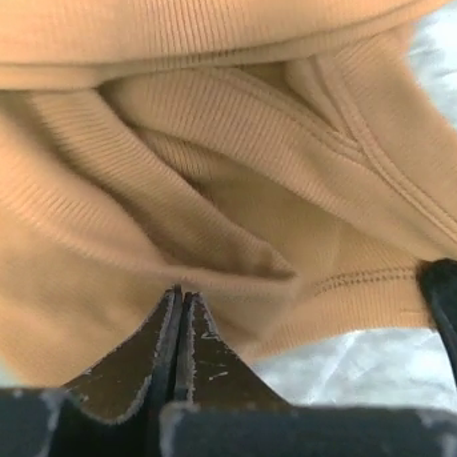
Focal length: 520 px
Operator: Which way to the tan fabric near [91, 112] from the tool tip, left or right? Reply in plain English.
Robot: Relative to the end effector, the tan fabric falls on the left.
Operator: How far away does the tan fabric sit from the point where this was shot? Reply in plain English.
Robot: The z-distance from the camera to the tan fabric is 141 mm.
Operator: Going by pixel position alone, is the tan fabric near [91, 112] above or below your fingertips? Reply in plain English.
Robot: The tan fabric near [91, 112] appears above the fingertips in the photo.
